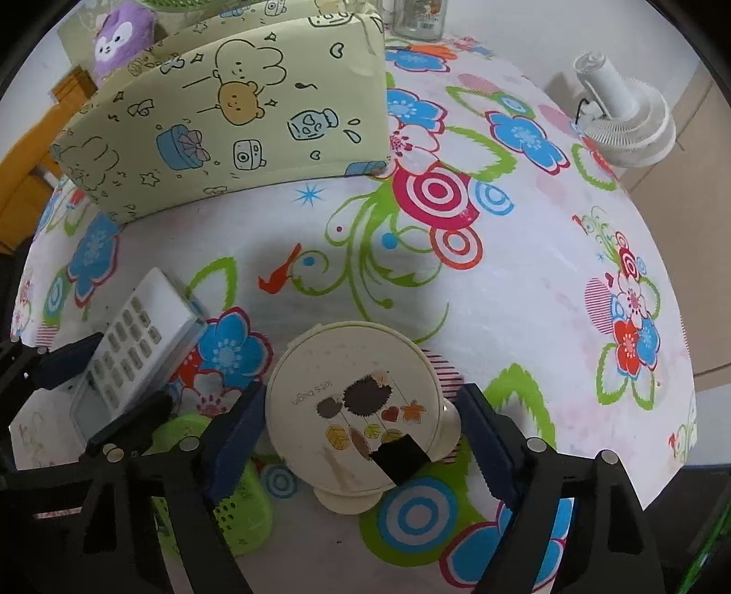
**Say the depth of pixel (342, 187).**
153 mm

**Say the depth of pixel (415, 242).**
141 mm

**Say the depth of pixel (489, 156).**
166 mm

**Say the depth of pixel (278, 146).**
120 mm

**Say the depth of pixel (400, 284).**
134 mm

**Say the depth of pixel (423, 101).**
189 mm

